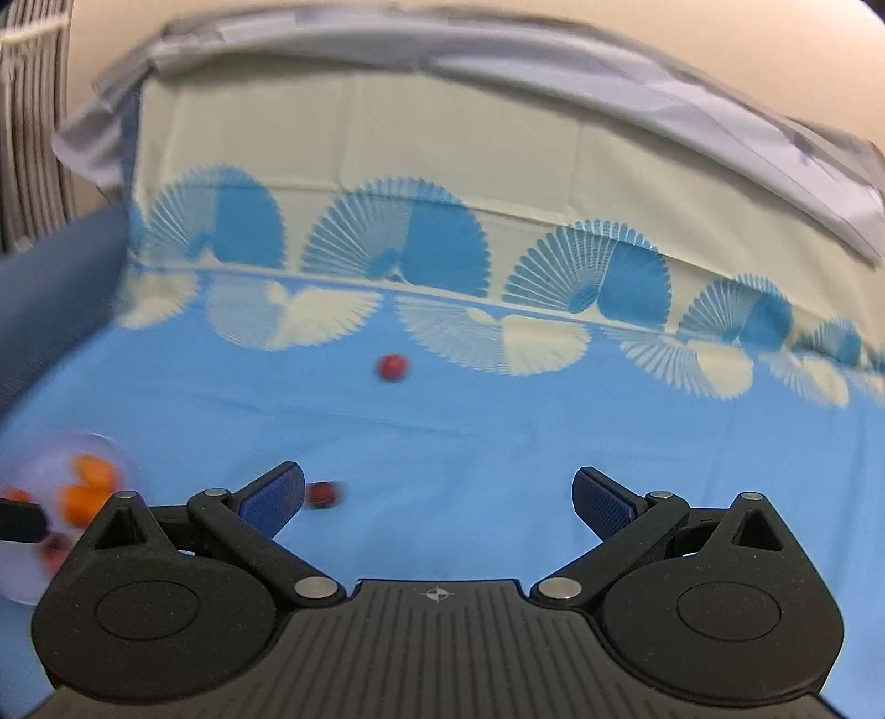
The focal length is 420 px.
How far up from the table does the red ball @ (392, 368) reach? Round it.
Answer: Approximately 2 cm.
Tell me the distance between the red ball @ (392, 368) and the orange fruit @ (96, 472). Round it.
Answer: Approximately 32 cm.
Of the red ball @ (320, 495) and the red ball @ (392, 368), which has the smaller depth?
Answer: The red ball @ (320, 495).
